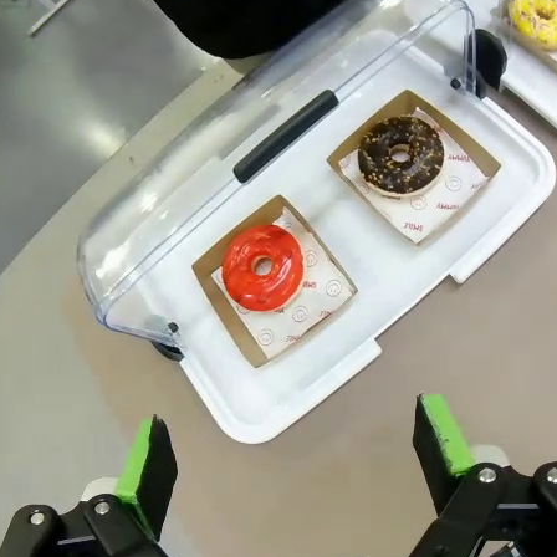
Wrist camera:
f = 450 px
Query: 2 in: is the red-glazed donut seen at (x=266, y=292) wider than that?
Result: Yes
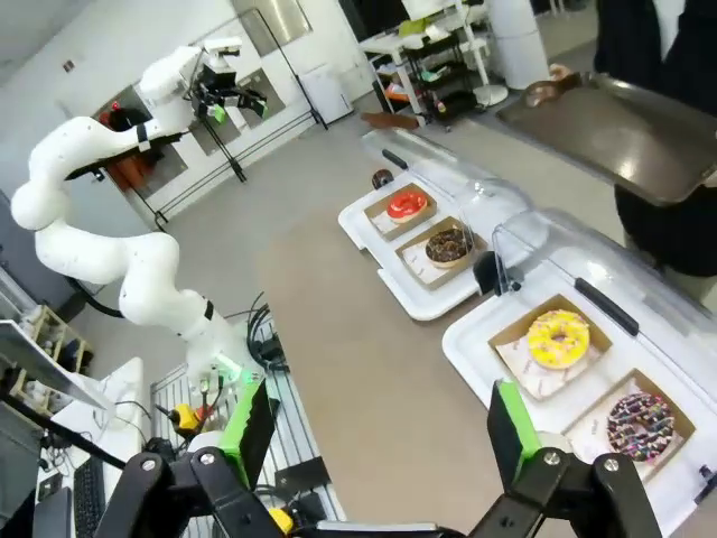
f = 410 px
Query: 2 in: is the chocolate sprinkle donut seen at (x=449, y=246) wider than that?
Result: Yes
